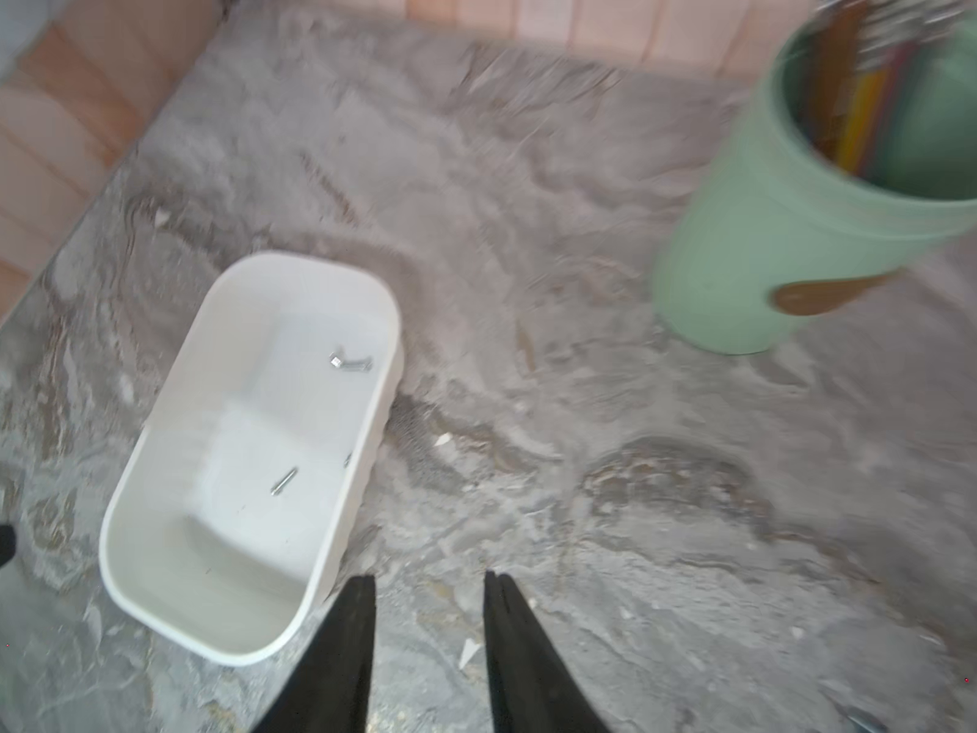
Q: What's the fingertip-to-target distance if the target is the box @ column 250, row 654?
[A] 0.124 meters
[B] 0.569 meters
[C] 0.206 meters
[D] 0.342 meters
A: [C] 0.206 meters
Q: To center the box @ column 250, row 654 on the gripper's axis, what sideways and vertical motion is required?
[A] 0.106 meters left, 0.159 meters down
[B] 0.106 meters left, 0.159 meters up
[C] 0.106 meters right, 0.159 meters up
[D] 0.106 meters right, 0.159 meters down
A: [A] 0.106 meters left, 0.159 meters down
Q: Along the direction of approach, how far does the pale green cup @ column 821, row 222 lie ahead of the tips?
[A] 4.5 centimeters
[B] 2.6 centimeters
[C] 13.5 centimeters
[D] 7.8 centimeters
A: [C] 13.5 centimeters
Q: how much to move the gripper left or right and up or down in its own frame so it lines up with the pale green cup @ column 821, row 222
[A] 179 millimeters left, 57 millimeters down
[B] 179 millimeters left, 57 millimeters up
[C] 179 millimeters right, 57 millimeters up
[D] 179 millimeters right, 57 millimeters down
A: [C] 179 millimeters right, 57 millimeters up
